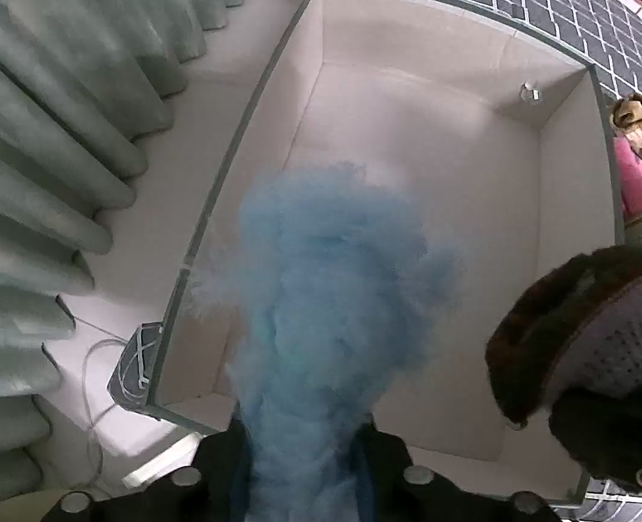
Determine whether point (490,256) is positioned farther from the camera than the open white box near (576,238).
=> Yes
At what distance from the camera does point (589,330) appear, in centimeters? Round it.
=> 7 cm
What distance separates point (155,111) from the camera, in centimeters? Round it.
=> 83 cm
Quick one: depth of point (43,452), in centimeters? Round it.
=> 69 cm
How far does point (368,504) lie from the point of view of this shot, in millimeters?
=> 65 mm
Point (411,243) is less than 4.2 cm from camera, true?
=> No
